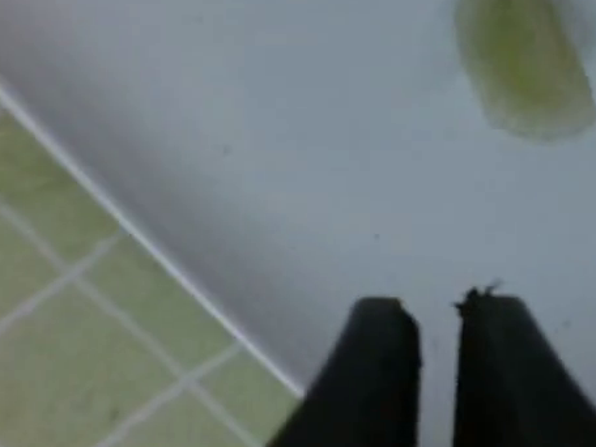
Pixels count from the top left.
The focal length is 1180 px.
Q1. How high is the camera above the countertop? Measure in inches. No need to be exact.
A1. 11 in

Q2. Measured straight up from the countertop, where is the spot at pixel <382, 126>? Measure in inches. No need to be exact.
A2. 0 in

